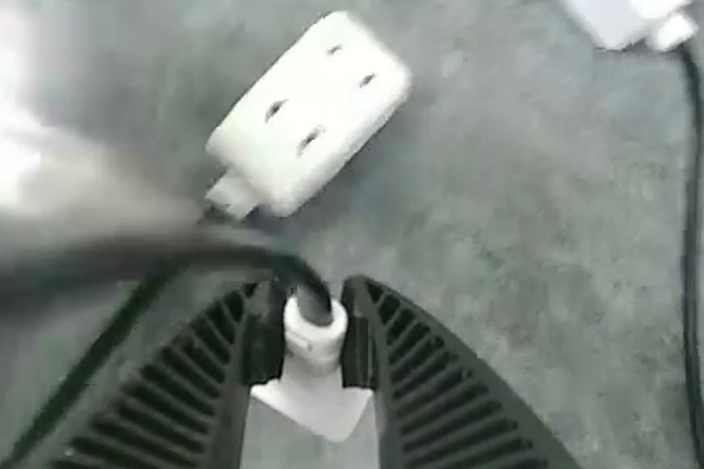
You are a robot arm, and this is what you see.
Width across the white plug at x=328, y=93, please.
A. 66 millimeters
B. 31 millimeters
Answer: B.
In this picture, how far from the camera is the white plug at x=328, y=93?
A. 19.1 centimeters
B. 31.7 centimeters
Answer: A.
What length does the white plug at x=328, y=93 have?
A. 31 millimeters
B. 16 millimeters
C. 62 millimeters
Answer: C.
